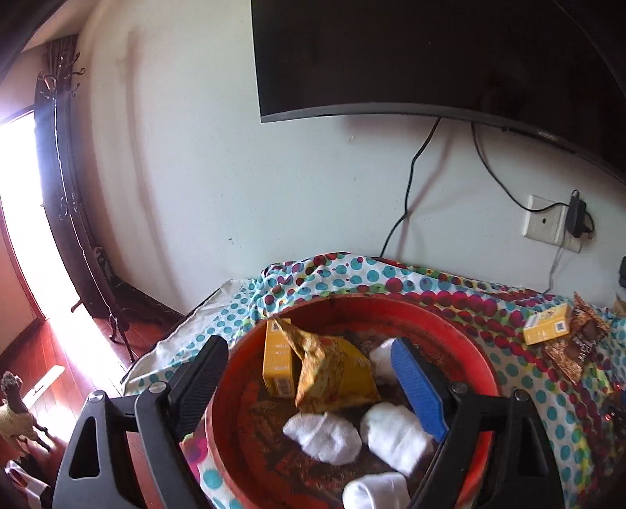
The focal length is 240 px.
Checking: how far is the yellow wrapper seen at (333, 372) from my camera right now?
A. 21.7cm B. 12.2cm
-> A. 21.7cm
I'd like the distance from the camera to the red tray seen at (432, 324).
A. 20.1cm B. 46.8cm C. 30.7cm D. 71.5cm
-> C. 30.7cm
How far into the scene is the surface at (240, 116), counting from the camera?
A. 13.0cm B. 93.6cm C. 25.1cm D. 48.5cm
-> D. 48.5cm
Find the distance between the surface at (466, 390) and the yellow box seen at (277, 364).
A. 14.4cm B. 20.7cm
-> B. 20.7cm
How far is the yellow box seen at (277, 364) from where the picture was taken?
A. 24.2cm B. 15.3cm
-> A. 24.2cm
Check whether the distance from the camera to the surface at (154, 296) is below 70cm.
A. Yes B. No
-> B. No
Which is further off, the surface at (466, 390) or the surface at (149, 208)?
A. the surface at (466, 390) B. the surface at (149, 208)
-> B. the surface at (149, 208)
